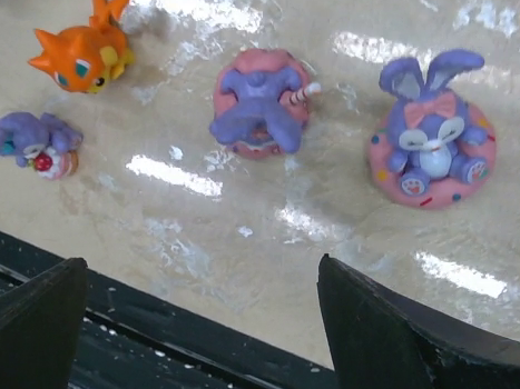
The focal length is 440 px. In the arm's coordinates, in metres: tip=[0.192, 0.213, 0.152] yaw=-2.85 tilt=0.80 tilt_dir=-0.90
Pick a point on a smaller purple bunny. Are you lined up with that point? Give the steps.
Smaller purple bunny: at (430, 121)
Going straight down, the gripper lands at: (282, 211)
Offset right in the image ≈ 0.077 m
Offset up in the image ≈ 0.052 m
Image right, in the arm's axes = (cos(yaw), sin(yaw)) = (cos(-2.85), sin(-2.85)) = (-0.958, -0.287)
Image up, in the arm's axes = (-sin(yaw), cos(yaw)) = (0.287, -0.958)
Move = offset right × image right + offset up × image up = 0.077 × (-0.958, -0.287) + 0.052 × (0.287, -0.958) = (-0.059, -0.072) m
Target = tip + move = (0.192, 0.213) + (-0.059, -0.072) = (0.133, 0.141) m
Length of the move = √((-0.059)² + (-0.072)²) = 0.093 m
Lined up (within 0.02 m)? 0.093 ≥ 0.02, so no
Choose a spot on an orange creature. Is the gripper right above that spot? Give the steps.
Orange creature: at (86, 57)
Going straight down, the gripper lands at: (282, 211)
Offset right in the image ≈ -0.100 m
Offset up in the image ≈ 0.091 m
Image right, in the arm's axes = (cos(yaw), sin(yaw)) = (cos(-2.85), sin(-2.85)) = (-0.958, -0.287)
Image up, in the arm's axes = (-sin(yaw), cos(yaw)) = (0.287, -0.958)
Move = offset right × image right + offset up × image up = -0.100 × (-0.958, -0.287) + 0.091 × (0.287, -0.958) = (0.122, -0.058) m
Target = tip + move = (0.192, 0.213) + (0.122, -0.058) = (0.314, 0.155) m
Length of the move = √(0.122² + (-0.058)²) = 0.135 m
Lined up (within 0.02 m)? 0.135 ≥ 0.02, so no
